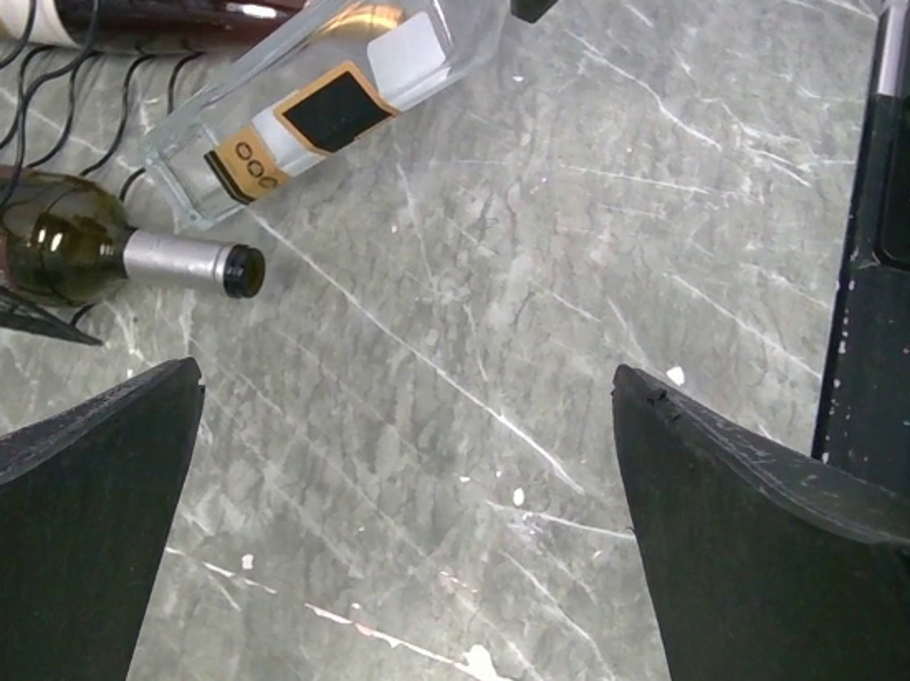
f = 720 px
- left or right from the jaws to the bottle located at column 57, row 247: left
- the bottle located at column 57, row 247 forward distance from tips along the approach axis: 0.17 meters
